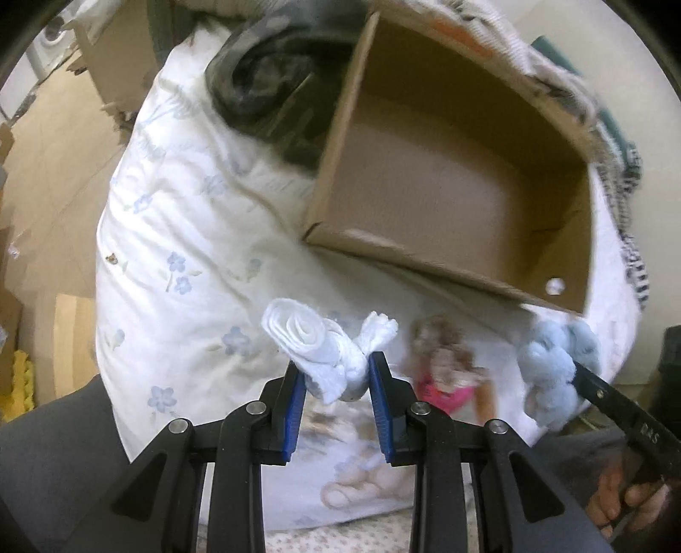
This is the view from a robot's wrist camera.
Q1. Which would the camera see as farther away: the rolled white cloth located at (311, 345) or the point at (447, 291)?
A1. point at (447, 291)

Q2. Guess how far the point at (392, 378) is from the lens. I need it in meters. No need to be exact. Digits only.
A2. 0.10

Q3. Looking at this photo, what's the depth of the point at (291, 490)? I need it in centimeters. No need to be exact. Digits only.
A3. 16

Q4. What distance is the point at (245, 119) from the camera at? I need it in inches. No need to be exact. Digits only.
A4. 8

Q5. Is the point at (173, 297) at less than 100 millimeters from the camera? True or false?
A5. False

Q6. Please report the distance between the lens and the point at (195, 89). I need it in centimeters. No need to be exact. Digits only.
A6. 20

